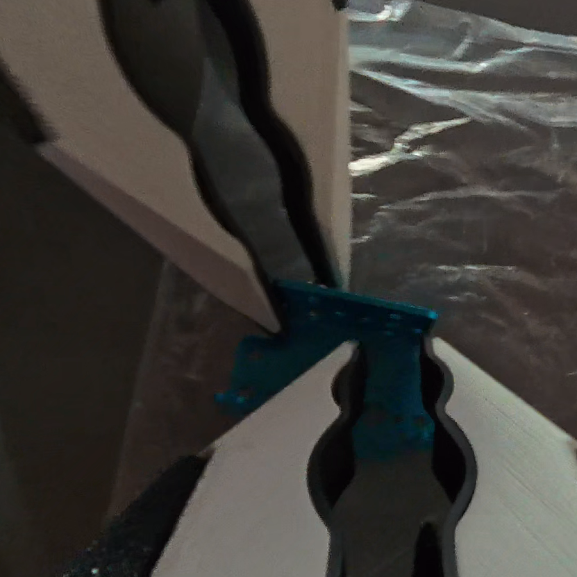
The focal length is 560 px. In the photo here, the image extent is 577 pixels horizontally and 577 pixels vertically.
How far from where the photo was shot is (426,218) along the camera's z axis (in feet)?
0.560

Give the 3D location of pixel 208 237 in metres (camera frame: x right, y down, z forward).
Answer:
(-0.015, -0.009, 0.133)

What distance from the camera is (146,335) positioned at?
179mm

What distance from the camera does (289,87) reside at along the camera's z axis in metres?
0.132

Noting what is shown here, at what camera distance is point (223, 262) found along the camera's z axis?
136mm

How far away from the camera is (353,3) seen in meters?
0.195

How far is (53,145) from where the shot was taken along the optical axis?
12.2 cm

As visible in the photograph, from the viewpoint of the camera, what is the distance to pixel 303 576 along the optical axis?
68mm

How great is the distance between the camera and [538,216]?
0.164 m

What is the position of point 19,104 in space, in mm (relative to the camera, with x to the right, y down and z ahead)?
(-45, -30, 119)

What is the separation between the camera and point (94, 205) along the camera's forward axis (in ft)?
0.637
